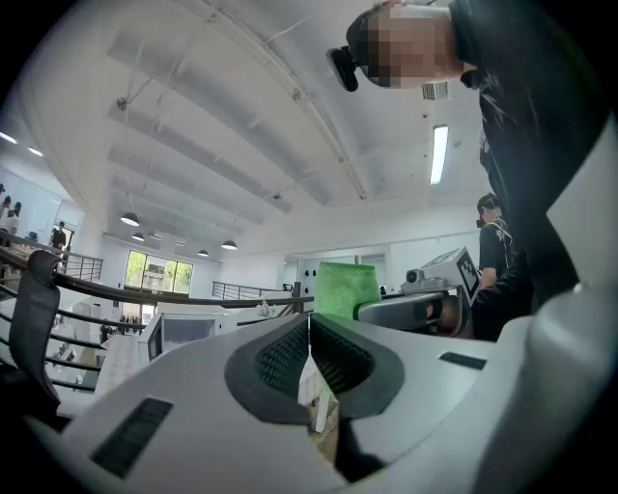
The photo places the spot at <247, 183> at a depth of 364 cm.
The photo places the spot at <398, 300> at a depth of 13 cm.
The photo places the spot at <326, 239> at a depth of 407 cm.
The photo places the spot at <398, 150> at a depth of 218 cm.
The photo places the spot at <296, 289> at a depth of 413 cm.
